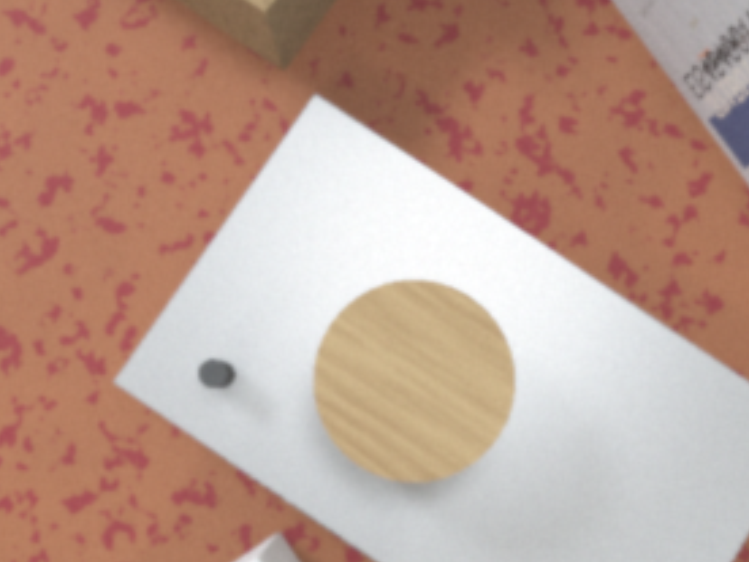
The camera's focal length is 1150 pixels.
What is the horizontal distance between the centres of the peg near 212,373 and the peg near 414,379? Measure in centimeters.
5.7cm
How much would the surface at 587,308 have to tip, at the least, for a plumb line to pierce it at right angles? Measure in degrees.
0°
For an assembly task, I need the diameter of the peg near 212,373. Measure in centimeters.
0.8cm
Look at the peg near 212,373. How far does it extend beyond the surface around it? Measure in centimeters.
1.8cm
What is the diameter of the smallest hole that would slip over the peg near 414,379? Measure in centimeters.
5.3cm
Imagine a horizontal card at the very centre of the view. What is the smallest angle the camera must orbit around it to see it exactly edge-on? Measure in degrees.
84°
